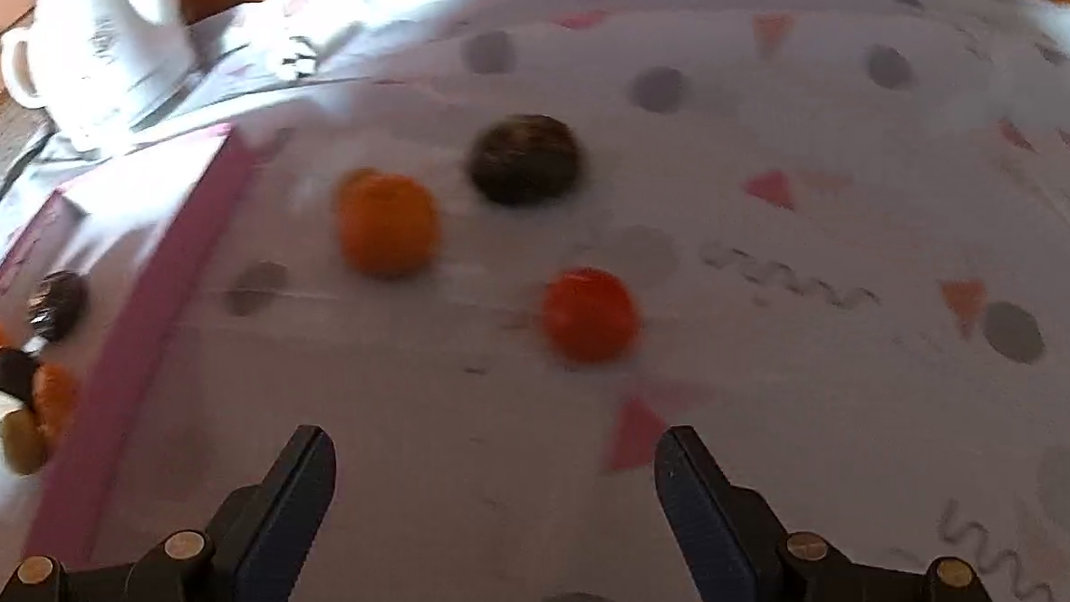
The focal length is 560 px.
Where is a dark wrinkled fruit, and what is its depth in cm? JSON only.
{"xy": [528, 157], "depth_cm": 22.0}
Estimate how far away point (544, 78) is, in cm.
29.1
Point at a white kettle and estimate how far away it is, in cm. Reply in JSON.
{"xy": [105, 51], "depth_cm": 34.9}
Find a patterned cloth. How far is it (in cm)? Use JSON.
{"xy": [915, 227], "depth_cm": 18.1}
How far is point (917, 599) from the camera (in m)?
0.056
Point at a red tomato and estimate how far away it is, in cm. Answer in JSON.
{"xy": [588, 313], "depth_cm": 16.3}
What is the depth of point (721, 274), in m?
0.189
